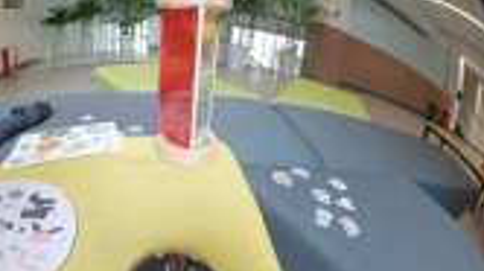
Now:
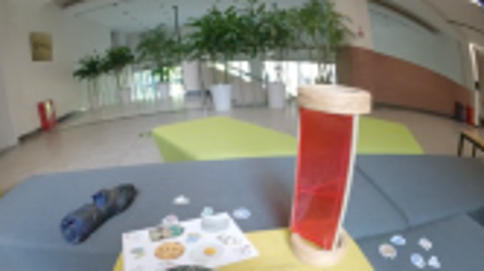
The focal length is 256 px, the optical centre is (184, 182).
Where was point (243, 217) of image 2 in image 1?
[135, 131]
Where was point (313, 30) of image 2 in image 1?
[286, 2]
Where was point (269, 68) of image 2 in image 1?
[235, 32]
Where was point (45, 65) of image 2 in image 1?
[14, 12]
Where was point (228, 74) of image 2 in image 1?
hidden
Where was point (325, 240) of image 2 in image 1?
[182, 137]
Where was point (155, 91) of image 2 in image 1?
[120, 44]
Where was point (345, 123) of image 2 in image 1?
[190, 14]
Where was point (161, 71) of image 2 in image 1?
[128, 24]
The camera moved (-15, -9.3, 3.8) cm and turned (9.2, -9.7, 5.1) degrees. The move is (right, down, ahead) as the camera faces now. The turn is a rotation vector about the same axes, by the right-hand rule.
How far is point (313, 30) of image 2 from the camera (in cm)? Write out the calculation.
In image 1: (286, 2)
Lens distortion: too large to triangulate
Estimated depth ≈ 320.7 cm
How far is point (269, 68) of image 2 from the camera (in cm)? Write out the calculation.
In image 1: (235, 32)
Lens distortion: too large to triangulate
Estimated depth ≈ 443.7 cm
